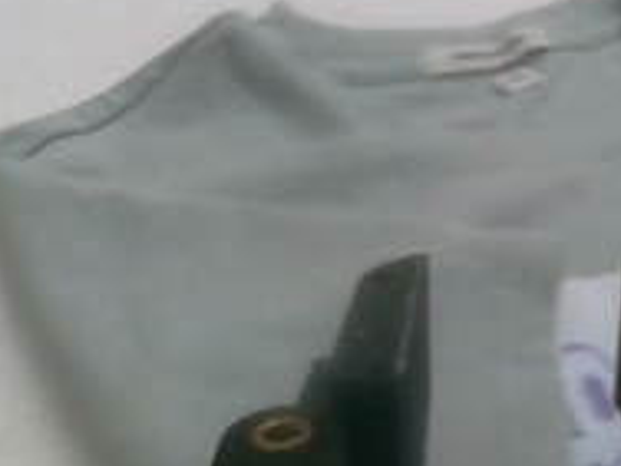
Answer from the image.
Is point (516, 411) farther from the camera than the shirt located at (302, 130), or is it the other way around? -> The shirt located at (302, 130).
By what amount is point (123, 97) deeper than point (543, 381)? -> Around 7.4 centimeters.
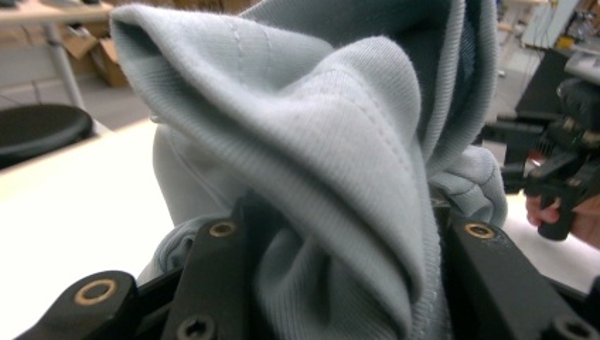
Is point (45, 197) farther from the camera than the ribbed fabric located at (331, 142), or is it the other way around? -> Point (45, 197).
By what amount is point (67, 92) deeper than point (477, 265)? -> Around 139.3 centimeters.
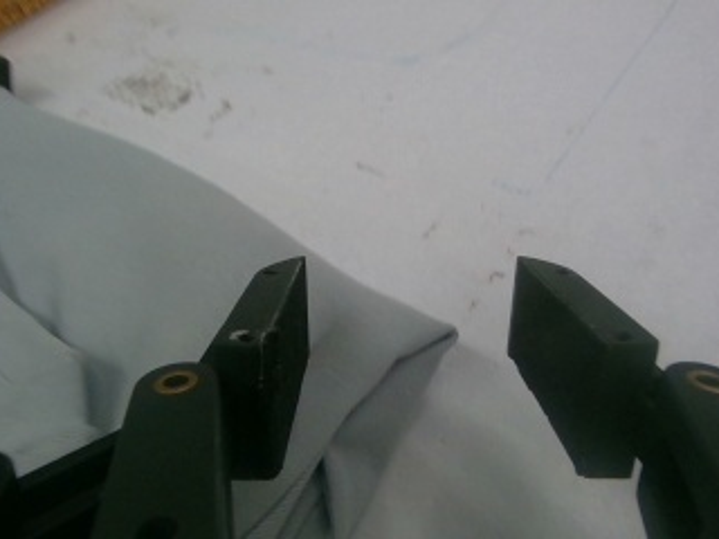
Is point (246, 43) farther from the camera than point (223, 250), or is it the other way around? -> Point (246, 43).
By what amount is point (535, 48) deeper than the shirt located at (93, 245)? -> Around 2.9 centimeters.
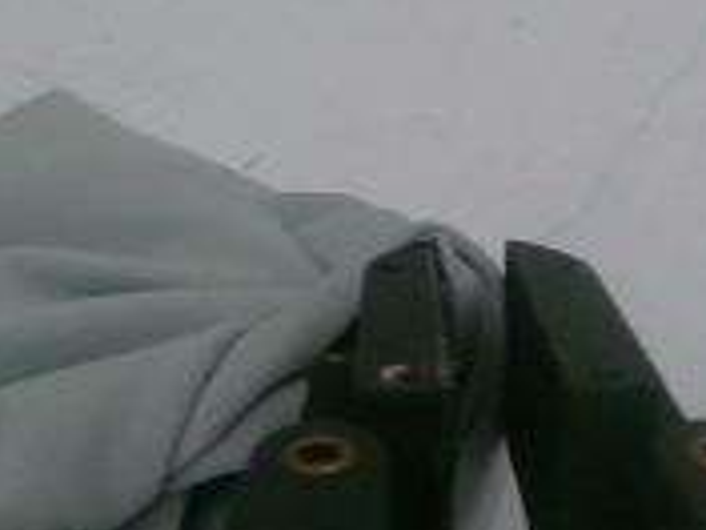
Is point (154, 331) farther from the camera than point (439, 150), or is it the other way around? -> Point (439, 150).
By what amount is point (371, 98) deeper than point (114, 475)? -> Around 9.0 centimeters.
